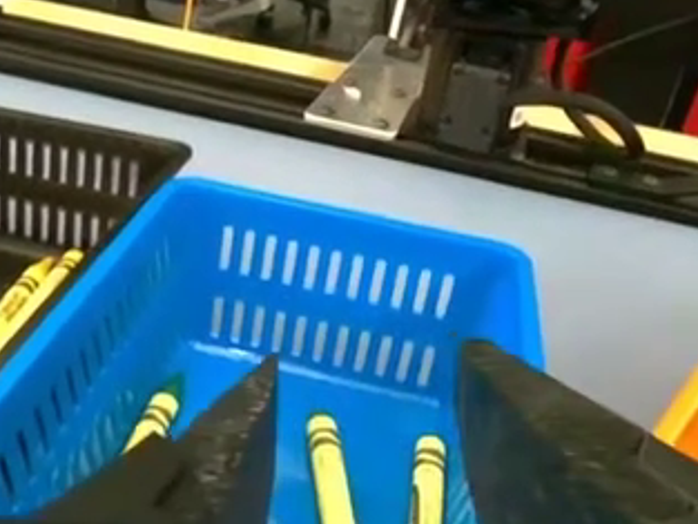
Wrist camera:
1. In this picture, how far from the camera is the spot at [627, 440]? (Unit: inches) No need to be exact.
3
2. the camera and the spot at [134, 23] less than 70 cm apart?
Yes.
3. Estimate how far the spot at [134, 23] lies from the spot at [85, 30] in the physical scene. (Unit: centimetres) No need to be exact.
6
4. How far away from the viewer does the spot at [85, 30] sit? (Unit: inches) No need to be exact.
18
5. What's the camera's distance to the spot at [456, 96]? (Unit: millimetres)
360
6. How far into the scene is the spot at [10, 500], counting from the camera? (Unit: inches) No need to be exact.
6
